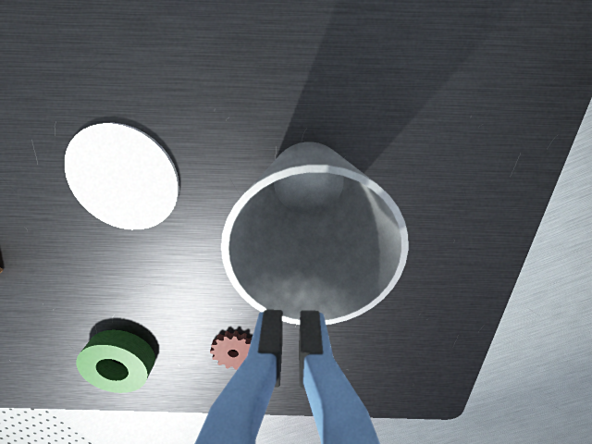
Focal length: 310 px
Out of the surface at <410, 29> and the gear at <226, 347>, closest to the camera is the surface at <410, 29>.
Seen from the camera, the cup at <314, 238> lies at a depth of 22.1 cm.
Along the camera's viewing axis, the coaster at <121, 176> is 23.7 cm out.
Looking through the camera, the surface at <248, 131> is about 22.6 cm away.
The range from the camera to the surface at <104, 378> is 31.6 cm.
